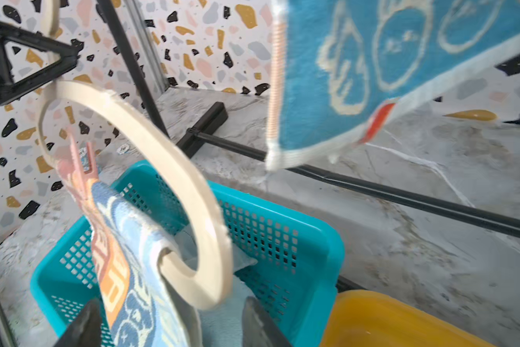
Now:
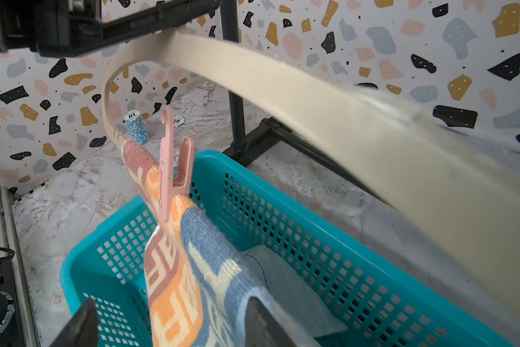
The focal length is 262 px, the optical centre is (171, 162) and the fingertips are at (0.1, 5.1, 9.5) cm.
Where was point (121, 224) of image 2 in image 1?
[77, 235]
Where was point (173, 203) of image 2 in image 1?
[87, 185]
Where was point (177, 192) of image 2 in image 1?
[88, 177]
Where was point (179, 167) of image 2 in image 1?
[89, 162]
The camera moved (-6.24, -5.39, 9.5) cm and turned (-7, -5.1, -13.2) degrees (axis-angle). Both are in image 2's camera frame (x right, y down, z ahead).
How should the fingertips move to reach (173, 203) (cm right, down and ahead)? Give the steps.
In image 1: (87, 185)
Lens distortion: small
Corrected for the turn = (87, 185) rotated by (7, 5.1, 13.2) degrees = (113, 136)
Parallax in y = 136 - 203 = -67 px
Pixels from centre = 136 - 162 = -26 px
Depth = (focal length × move down - pixels from centre × move ahead) / parallax = (262 × (-5.39) - (-26) × 9.5) / (-67) = (-1412.18 - (-247)) / (-67) = -1165.18 / (-67) = 17.4 cm
Right of the camera ≈ 0.1 cm
Down from the camera ≈ 2.5 cm
From the fingertips = (right, down, depth) - fingertips = (0.1, 2.5, 17.4) - (0.1, 5.1, 9.5) = (0.0, -2.6, 7.9) cm
Is that point where the fingertips would close? no
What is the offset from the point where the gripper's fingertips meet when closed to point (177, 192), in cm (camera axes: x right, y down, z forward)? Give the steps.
In image 1: (88, 177)
Lens distortion: small
Corrected for the turn = (88, 177) rotated by (7, 5.1, 13.2) degrees = (115, 129)
Parallax in y = 129 - 192 = -63 px
Pixels from centre = 129 - 162 = -33 px
Depth = (focal length × move down - pixels from centre × move ahead) / parallax = (262 × (-5.39) - (-33) × 9.5) / (-63) = (-1412.18 - (-313.5)) / (-63) = -1098.68 / (-63) = 17.4 cm
Right of the camera ≈ 0.4 cm
Down from the camera ≈ 1.8 cm
From the fingertips = (right, down, depth) - fingertips = (0.4, 1.8, 17.4) - (0.1, 5.1, 9.5) = (0.3, -3.3, 7.9) cm
Is that point where the fingertips would close? no
